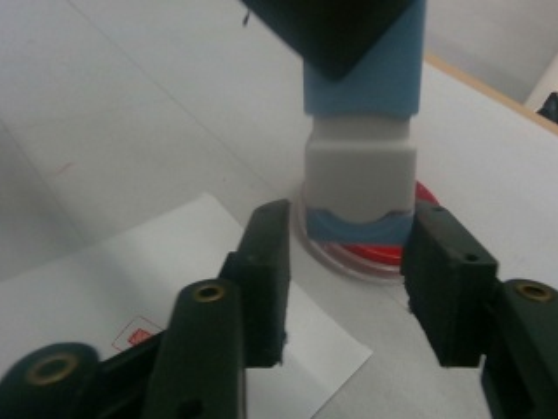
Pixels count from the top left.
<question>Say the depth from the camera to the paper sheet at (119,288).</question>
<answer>about 14.8 centimetres</answer>
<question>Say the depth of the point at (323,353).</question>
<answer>about 14.3 centimetres</answer>
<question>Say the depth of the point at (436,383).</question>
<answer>about 14.2 centimetres</answer>
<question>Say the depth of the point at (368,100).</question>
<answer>about 8.2 centimetres</answer>
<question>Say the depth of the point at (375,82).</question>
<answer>about 8.0 centimetres</answer>
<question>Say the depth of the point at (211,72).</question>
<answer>about 28.8 centimetres</answer>
